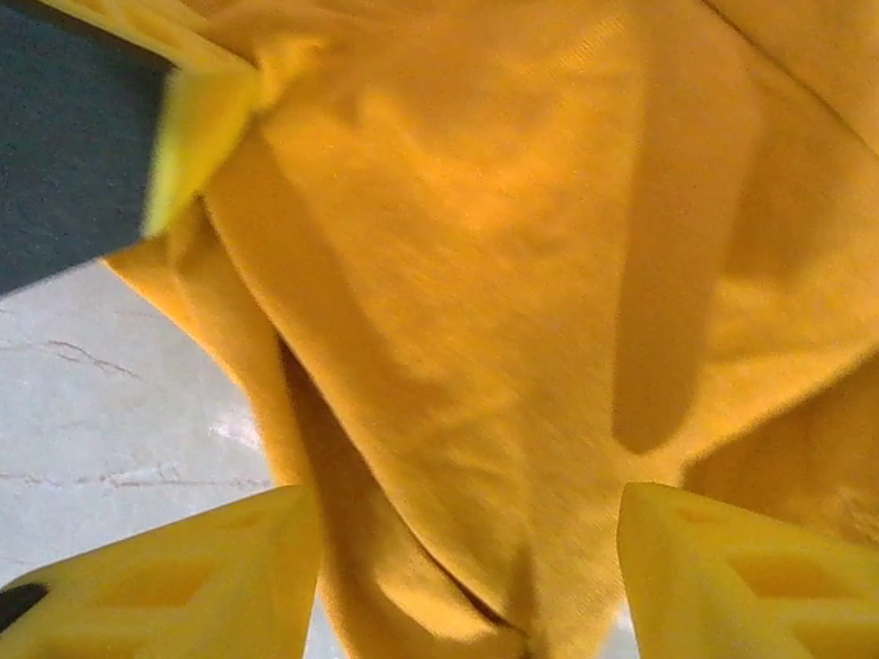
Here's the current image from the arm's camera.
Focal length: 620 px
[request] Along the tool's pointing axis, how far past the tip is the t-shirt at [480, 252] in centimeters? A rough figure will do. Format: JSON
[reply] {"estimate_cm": 4}
